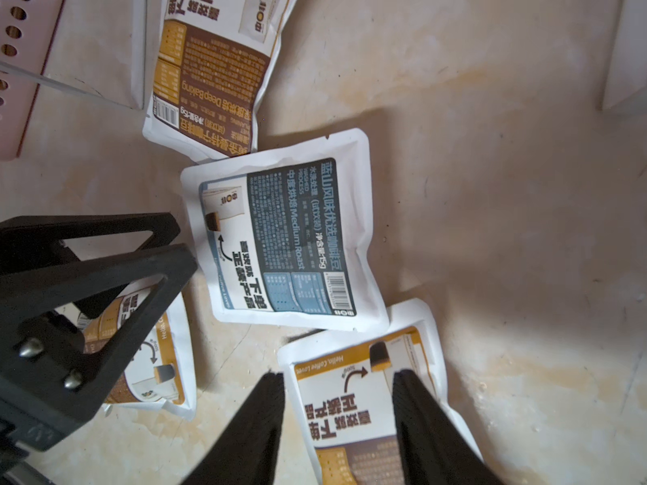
Give the depth of the surface at <483, 115> relative to the camera. (in centimetres)
12.3 centimetres
I want to know how far the surface at <64, 287> is from the camera. (in centimetres)
11.3 centimetres
Which object lies further away from the lens, the surface at <535, 145> or the surface at <424, 423>?
The surface at <535, 145>
At what distance from the camera does the surface at <442, 160> appear, in centimetres?
13.1 centimetres
Tell me the distance from the camera to the surface at <365, 449>. (in centimetres)
13.4 centimetres
Distance of the surface at <275, 325> from the lens, in centimetres?
18.0 centimetres
Find the real distance, not the image one, between the surface at <535, 145> and the surface at <64, 287>. (in centimetres)
20.5 centimetres
